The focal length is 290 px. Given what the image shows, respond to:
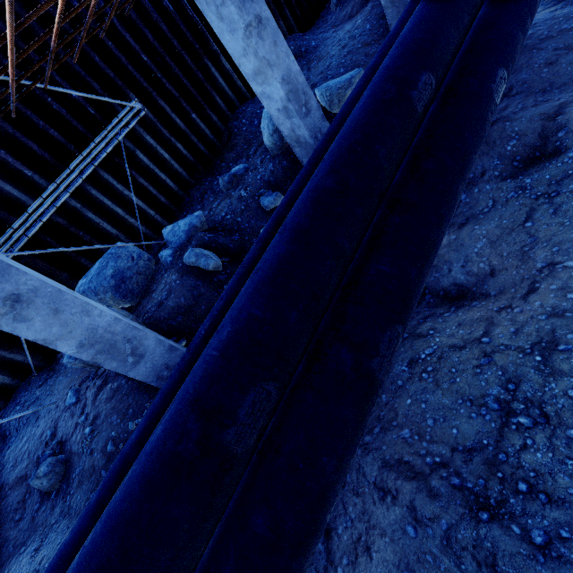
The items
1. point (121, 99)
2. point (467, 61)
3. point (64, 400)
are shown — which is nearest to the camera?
point (467, 61)

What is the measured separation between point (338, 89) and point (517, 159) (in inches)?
158

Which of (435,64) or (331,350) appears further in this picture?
(435,64)

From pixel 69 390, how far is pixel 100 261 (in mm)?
2554

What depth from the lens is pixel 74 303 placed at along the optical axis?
3.29 m

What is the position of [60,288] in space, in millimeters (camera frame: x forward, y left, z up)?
(3189, 2517, -25)

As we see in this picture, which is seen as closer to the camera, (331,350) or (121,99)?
(331,350)

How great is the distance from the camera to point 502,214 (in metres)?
4.23

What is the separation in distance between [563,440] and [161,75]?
10.1 m

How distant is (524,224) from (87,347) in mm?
5891

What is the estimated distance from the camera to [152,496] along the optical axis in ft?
5.35

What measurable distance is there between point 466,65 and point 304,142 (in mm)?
2904

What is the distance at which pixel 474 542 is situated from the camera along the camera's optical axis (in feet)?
6.74

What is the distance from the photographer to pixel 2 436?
6.05 meters

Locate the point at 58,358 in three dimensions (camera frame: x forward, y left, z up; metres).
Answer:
(6.77, 5.38, -1.70)

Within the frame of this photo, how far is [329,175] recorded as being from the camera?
2.37 m

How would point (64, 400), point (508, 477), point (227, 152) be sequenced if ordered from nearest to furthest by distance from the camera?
point (508, 477) < point (64, 400) < point (227, 152)

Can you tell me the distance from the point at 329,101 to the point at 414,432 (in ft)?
22.9

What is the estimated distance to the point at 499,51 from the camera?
322cm

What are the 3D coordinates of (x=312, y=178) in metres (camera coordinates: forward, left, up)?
(2.50, -0.23, 0.94)

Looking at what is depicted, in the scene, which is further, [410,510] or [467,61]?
[467,61]

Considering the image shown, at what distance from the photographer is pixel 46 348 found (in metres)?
6.78

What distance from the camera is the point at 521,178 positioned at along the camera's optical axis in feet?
14.3
